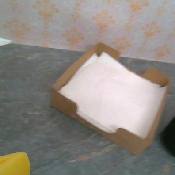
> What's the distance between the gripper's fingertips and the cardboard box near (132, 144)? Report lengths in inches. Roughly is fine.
roughly 9in
